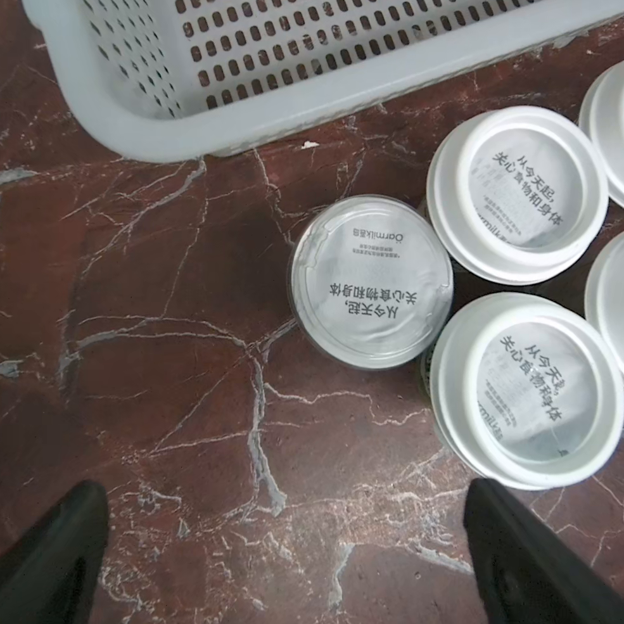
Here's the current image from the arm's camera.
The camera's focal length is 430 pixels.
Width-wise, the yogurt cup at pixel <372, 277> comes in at 69 millimeters.
